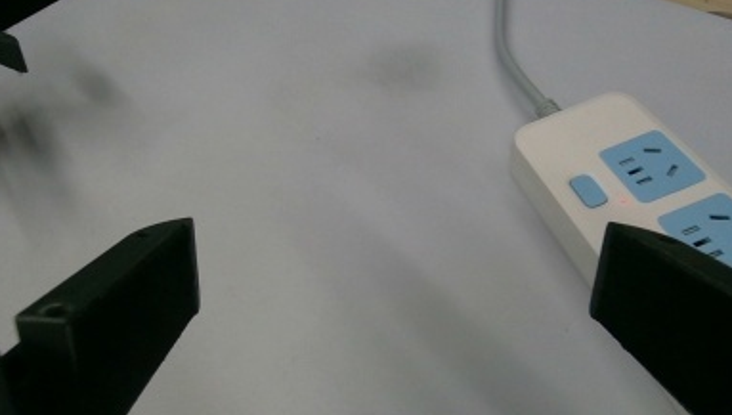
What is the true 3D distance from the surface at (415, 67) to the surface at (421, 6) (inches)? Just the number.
2.8
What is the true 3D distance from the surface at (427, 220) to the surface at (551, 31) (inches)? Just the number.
7.0
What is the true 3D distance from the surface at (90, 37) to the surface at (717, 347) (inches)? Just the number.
20.5
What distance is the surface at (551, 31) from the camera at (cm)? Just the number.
30.1
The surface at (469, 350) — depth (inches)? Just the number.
8.0
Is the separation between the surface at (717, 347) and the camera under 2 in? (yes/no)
no
